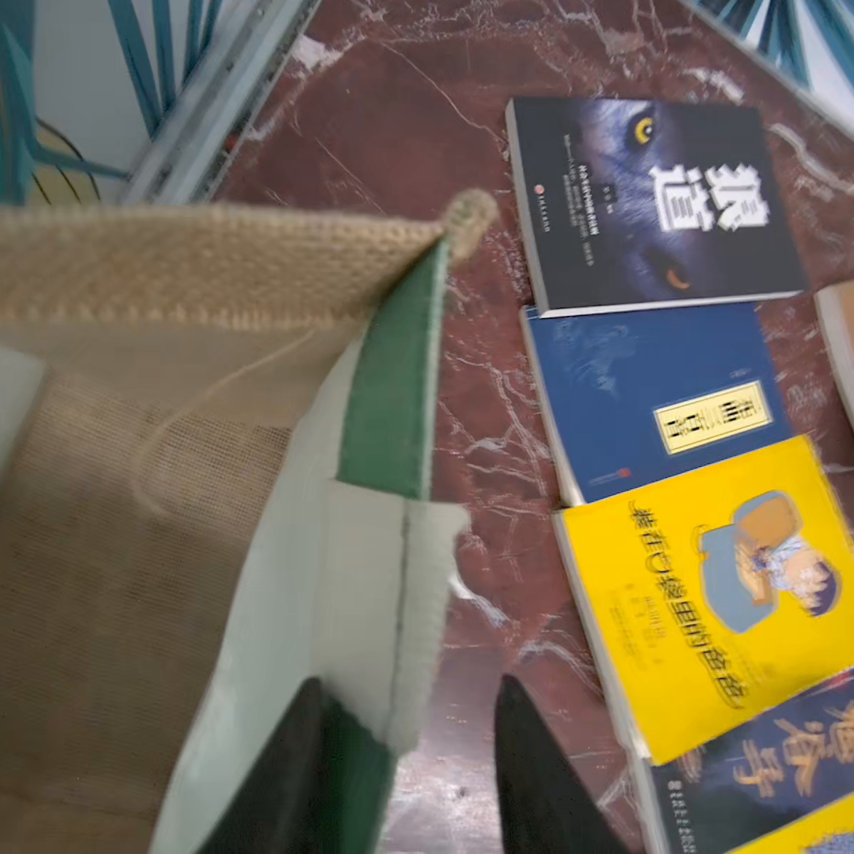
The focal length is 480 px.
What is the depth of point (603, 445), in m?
0.318
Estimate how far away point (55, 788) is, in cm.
24.6
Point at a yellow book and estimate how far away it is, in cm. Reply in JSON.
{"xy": [721, 585], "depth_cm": 32.2}
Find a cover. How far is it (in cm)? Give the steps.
Pixel: (645, 182)
Edges: (648, 101), (665, 304)
Size in pixels = √((665 - 648)² + (304 - 101)²) = 204 px
Physical size ≈ 14.6 cm
Distance = focal length · physical size / size in pixels = 480 · 14.6 / 204 = 34.4 cm
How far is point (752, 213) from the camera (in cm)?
35.3
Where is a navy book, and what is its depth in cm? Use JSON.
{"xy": [660, 396], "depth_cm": 33.6}
